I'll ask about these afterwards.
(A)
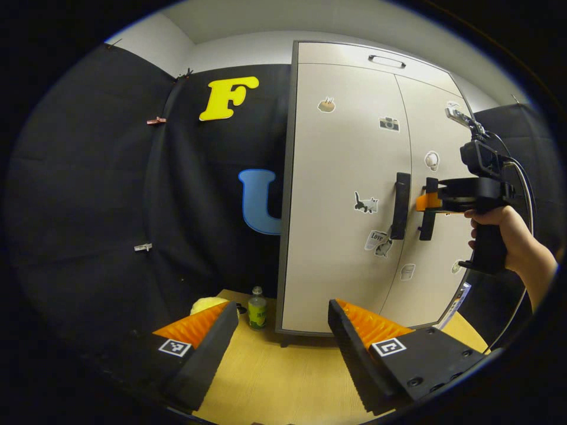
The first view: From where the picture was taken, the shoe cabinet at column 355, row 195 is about 36.0 cm away.
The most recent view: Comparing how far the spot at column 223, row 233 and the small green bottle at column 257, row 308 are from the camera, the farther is the spot at column 223, row 233.
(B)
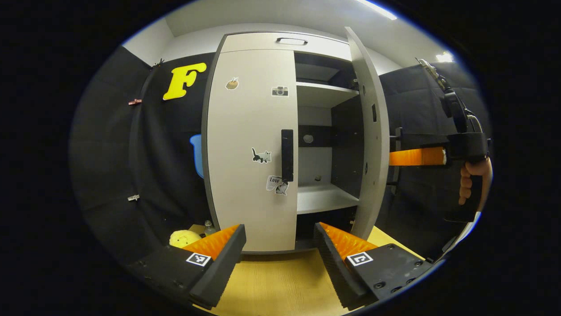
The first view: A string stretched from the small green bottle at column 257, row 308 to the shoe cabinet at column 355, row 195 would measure 50.2 cm.
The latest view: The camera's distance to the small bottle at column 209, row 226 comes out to 50.3 cm.
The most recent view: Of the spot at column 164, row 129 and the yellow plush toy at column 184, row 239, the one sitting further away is the spot at column 164, row 129.
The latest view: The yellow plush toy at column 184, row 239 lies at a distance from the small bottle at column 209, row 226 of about 19.3 cm.
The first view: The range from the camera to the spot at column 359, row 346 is 7.0 cm.
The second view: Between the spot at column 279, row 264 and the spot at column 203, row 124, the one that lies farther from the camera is the spot at column 279, row 264.
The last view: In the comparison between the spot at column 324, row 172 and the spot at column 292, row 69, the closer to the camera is the spot at column 292, row 69.
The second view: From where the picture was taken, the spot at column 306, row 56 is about 39.7 cm away.
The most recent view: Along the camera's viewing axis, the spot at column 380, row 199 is 33.2 cm out.
